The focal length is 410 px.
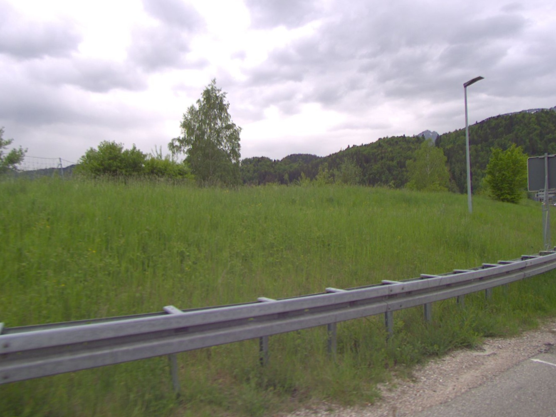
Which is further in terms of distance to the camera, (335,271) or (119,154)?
(119,154)

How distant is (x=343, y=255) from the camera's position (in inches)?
330

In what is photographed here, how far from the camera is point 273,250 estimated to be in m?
7.90

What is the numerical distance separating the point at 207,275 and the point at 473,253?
6.47m

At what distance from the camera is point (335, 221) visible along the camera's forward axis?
11.1 m

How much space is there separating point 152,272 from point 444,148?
54266 mm

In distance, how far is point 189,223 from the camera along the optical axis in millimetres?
7816

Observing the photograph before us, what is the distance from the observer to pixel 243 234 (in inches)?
308

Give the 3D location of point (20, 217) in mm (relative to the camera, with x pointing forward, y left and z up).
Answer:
(6480, 4243, -142)

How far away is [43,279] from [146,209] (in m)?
3.65

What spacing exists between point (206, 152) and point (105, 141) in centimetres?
2027

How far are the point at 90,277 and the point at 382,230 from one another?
23.7 feet

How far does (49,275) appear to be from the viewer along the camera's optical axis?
16.2ft

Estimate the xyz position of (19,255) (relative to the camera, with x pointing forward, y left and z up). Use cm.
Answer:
(546, 360, -64)

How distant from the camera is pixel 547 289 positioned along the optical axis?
24.4ft

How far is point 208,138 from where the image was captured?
37.5 metres

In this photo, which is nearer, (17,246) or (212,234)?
(17,246)

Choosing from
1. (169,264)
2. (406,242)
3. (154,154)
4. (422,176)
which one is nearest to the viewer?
(169,264)

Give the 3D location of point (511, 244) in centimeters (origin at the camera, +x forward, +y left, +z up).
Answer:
(1147, -613, -92)

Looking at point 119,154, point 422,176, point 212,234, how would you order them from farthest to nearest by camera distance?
point 422,176 → point 119,154 → point 212,234

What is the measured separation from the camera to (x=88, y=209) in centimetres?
722

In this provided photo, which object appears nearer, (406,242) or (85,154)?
(406,242)

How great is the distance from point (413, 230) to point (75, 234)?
820 centimetres
